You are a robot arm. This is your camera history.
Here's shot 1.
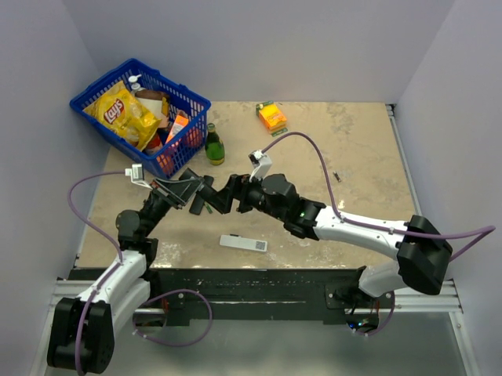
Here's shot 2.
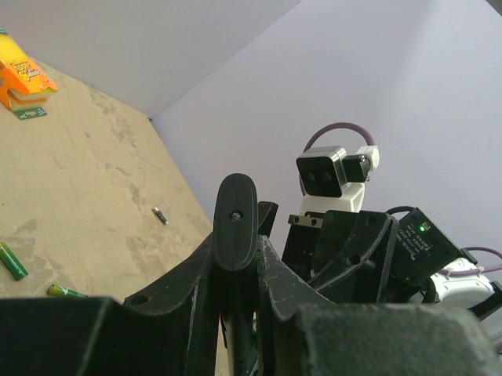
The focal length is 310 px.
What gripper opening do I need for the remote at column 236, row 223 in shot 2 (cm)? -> 1.5
